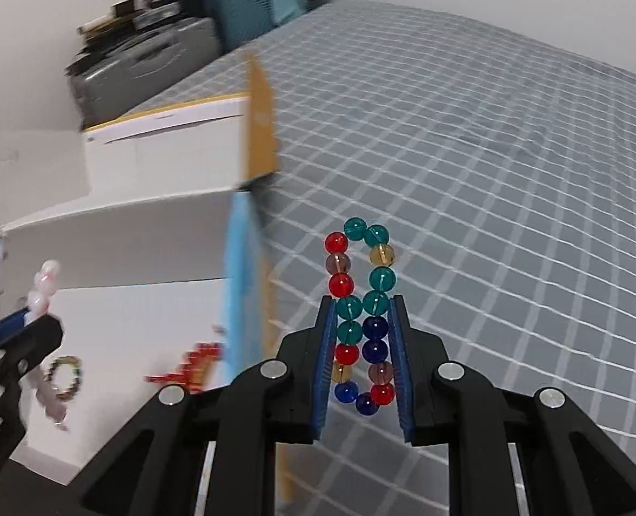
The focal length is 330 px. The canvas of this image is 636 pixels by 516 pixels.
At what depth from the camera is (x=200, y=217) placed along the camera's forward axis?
275 millimetres

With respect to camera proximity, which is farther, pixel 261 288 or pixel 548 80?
pixel 548 80

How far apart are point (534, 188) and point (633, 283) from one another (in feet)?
0.672

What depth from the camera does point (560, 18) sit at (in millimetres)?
581

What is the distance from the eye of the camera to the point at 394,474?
0.217 metres

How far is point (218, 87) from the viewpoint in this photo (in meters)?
0.682

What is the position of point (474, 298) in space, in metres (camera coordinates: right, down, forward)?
(0.155, 0.043, 0.307)

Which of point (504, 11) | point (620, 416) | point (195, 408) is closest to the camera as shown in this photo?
point (195, 408)

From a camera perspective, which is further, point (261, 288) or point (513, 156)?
point (513, 156)

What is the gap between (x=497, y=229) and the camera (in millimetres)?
361

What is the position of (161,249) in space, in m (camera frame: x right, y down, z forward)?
(-0.156, -0.005, 0.305)

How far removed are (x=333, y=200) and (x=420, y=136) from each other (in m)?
0.210

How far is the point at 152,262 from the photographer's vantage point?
1.046ft

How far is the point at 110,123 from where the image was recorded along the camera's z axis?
1.436 feet

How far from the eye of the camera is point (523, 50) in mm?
657

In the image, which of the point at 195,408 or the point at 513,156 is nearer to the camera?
the point at 195,408

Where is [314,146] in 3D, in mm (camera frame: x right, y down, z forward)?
(-7, -171, 493)

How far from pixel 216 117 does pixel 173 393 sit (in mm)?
455

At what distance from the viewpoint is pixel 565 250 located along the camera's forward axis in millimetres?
328

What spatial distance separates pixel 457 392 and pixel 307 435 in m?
0.037

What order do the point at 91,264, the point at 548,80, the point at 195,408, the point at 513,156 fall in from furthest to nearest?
the point at 548,80 > the point at 513,156 > the point at 91,264 > the point at 195,408

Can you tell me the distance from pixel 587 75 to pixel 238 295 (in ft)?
3.221

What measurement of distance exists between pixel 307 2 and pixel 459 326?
4.038ft
